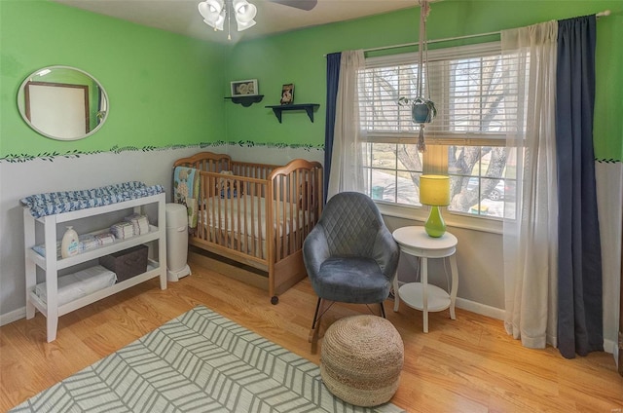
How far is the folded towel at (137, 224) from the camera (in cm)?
286.9
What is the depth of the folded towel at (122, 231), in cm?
275.0
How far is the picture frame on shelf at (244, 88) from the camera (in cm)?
373.1
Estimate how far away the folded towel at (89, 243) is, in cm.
255.7
